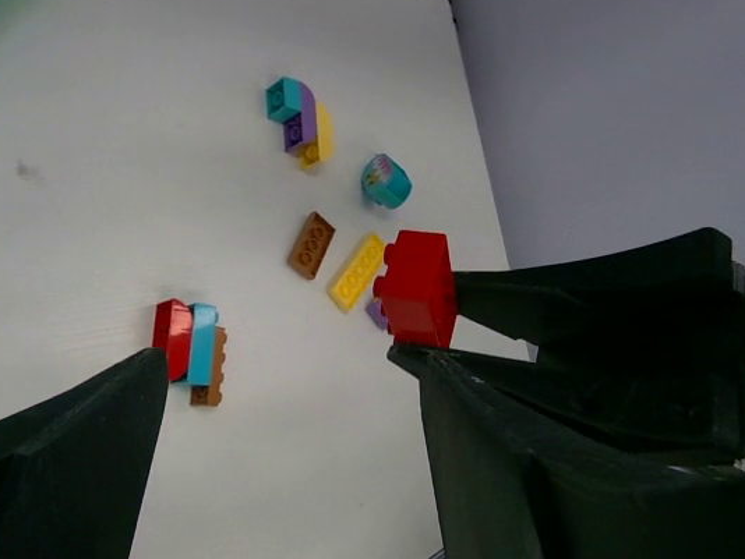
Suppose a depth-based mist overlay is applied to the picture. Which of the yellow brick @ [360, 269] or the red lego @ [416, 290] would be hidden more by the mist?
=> The yellow brick.
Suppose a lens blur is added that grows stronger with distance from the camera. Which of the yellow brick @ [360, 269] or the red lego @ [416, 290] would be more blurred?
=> The yellow brick.
